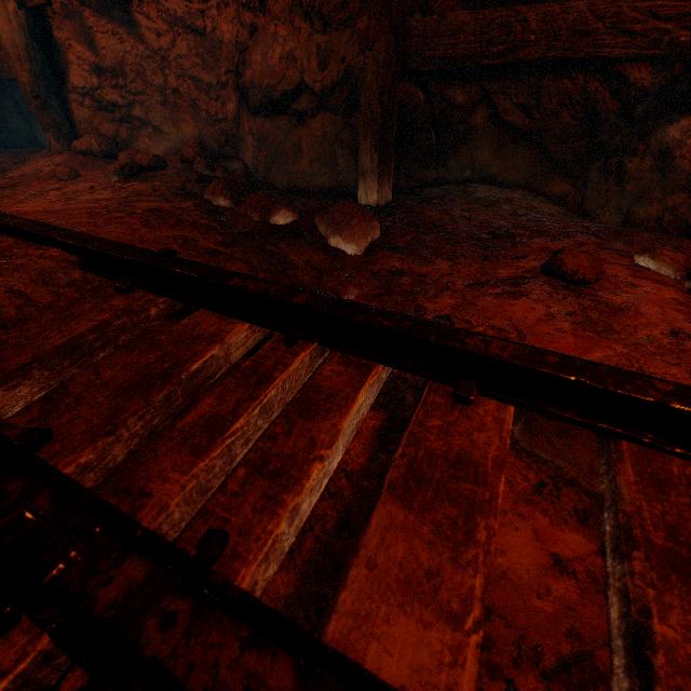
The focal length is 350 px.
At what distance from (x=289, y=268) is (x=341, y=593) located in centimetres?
157

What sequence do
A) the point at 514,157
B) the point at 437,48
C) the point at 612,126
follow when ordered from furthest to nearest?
the point at 514,157 > the point at 612,126 > the point at 437,48

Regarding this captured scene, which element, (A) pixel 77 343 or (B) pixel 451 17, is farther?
(B) pixel 451 17

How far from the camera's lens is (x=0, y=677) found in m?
0.44

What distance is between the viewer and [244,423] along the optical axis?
0.77 metres

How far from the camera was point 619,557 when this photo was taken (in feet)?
1.90

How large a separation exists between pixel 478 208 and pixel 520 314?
1587mm

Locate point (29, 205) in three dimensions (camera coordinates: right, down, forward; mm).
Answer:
(-2332, -1032, 2551)

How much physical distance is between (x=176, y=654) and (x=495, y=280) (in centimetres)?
149

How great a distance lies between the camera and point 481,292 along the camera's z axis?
1385 millimetres

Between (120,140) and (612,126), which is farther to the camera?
(120,140)

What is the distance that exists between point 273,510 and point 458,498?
1.08 ft

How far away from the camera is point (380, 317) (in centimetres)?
92

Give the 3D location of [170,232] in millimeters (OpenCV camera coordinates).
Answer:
(-871, -560, 1715)

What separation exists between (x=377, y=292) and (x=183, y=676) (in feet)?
4.72

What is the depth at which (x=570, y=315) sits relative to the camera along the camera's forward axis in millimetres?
1162

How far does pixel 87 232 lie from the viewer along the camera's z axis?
1.57 metres

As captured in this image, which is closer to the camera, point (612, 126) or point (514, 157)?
point (612, 126)

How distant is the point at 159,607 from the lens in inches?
16.6

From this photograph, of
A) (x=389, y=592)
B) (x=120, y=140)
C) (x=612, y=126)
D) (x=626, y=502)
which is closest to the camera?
(x=389, y=592)

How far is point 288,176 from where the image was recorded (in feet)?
10.3

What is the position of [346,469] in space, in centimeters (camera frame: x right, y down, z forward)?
(0, 31, 88)

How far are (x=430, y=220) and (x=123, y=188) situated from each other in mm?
2515
